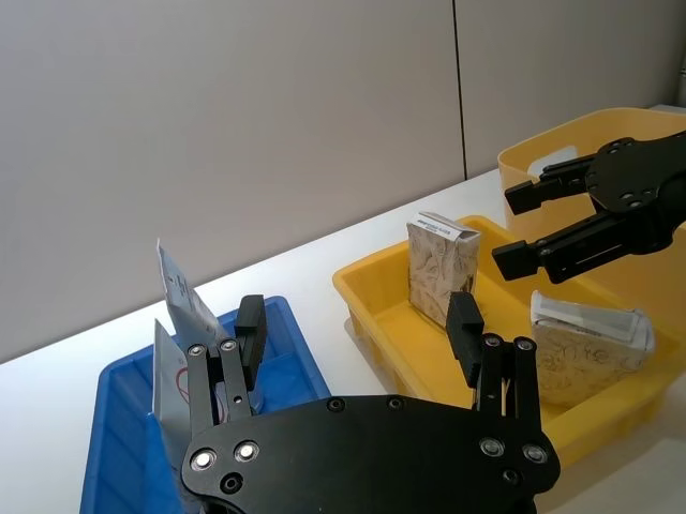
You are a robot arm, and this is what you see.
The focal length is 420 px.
Q: Range to the surface at 597,90 (cm)? No need to be exact.
A: 79 cm
Q: Range to the surface at 332,317 (cm)? No need to be exact.
A: 50 cm
Q: Range to the surface at 572,101 (cm)? No need to be exact.
A: 77 cm
Q: Range to the surface at 388,253 (cm)? No need to be exact.
A: 46 cm
Q: Range to the surface at 75,169 (cm)? No need to be exact.
A: 45 cm
Q: Range to the surface at 367,451 (cm)? No need to be exact.
A: 11 cm
